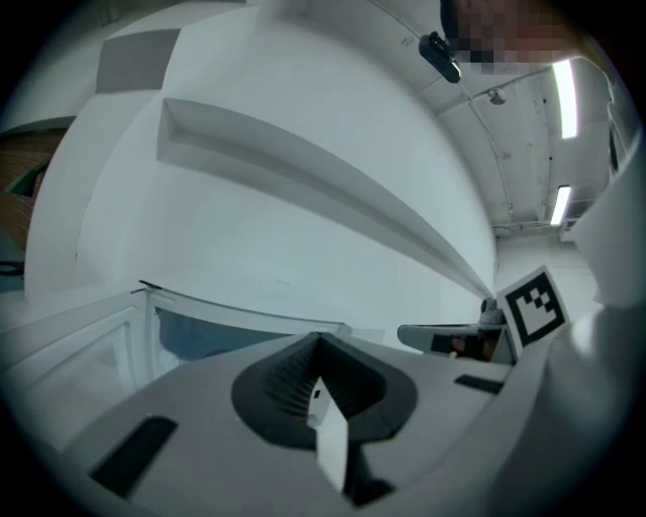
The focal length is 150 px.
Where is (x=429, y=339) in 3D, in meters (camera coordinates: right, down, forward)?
(0.116, 0.088, 0.134)

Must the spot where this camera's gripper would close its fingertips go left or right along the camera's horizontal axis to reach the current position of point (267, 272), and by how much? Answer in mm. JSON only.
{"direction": "left", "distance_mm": 194}

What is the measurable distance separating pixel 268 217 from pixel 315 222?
178 millimetres

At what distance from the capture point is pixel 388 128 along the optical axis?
578mm

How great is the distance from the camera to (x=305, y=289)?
1.834 feet

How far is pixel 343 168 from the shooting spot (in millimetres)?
496

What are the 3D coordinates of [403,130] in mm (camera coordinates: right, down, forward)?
(451, -716, 643)

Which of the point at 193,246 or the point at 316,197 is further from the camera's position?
the point at 316,197

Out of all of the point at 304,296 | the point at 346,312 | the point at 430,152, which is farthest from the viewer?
the point at 430,152

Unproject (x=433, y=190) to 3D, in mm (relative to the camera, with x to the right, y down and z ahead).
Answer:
(652, -402, 736)

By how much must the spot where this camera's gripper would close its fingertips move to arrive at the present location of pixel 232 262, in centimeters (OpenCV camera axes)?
(-29.8, -4.2, 34.0)

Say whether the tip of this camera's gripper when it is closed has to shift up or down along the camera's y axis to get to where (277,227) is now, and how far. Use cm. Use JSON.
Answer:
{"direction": "up", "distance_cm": 16.2}

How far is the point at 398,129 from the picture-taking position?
2.035 feet

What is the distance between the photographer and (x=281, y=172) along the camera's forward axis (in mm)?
525

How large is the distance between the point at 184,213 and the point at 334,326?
55.1 centimetres

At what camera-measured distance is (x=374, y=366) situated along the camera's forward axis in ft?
0.204

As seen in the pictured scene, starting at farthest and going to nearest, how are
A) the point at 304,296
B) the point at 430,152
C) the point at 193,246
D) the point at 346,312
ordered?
the point at 430,152 > the point at 346,312 > the point at 304,296 > the point at 193,246

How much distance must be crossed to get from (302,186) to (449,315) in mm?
1719

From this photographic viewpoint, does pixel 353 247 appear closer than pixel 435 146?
Yes

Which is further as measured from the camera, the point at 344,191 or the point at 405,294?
the point at 405,294

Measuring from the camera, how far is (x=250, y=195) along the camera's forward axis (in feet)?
1.567

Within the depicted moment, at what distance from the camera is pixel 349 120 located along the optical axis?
471mm

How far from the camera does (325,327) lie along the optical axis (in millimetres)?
271

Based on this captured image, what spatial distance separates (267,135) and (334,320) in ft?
2.387

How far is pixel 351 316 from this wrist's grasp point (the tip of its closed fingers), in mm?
594

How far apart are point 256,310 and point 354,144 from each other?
68.3cm

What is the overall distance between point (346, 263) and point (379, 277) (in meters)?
0.212
